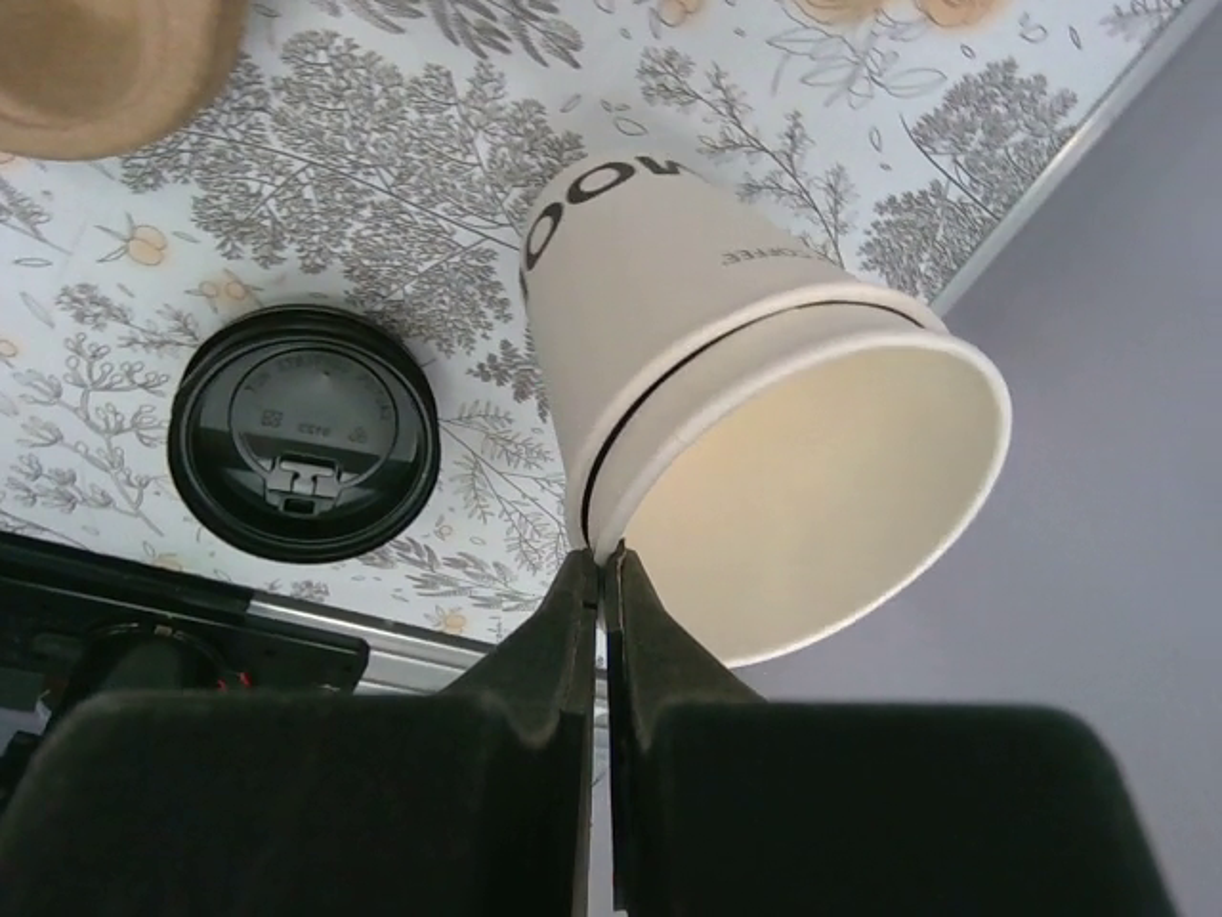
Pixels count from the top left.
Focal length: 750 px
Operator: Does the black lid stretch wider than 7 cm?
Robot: Yes
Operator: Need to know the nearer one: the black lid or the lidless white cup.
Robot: lidless white cup
